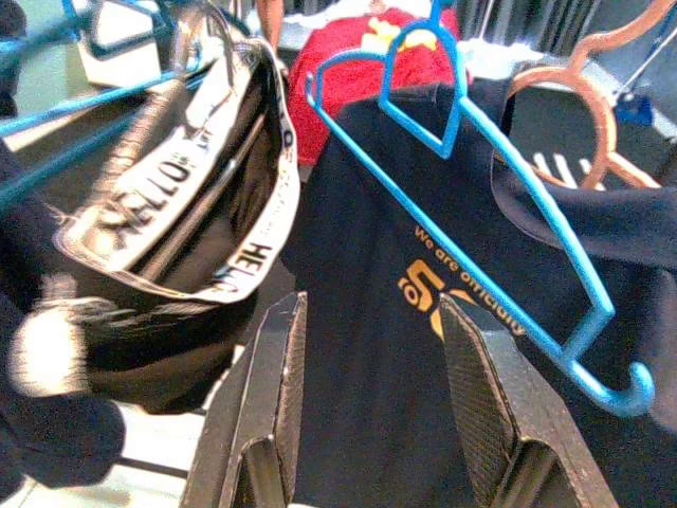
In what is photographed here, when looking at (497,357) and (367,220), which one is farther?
(367,220)

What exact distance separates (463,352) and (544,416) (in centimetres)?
2.5

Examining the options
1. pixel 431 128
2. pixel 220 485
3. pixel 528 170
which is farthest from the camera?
pixel 431 128

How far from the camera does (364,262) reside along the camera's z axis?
39.2 centimetres

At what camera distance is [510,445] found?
0.07 m

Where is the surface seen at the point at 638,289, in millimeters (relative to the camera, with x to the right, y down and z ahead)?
(150, 21, 212)

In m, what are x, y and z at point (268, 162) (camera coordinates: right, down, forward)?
(-0.057, -0.069, 0.348)

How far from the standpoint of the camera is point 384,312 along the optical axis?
0.39m

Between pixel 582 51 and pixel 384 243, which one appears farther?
pixel 384 243

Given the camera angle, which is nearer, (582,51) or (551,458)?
(551,458)

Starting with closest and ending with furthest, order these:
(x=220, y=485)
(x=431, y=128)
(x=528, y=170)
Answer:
(x=220, y=485) < (x=528, y=170) < (x=431, y=128)

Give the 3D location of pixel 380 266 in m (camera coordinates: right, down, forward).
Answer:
(0.037, 0.017, 0.379)

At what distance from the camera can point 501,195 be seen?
258mm

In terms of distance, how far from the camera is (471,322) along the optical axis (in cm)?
9.2

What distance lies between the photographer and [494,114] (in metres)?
0.26

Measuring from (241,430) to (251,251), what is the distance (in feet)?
0.84

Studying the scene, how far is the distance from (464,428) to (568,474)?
31mm

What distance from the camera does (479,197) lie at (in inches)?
10.66

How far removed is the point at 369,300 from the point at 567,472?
33.5 cm

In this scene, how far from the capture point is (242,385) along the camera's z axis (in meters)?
0.08

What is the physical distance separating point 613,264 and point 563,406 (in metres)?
0.18

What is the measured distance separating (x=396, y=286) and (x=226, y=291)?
0.15m

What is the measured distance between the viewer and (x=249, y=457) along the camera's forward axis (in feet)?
0.22
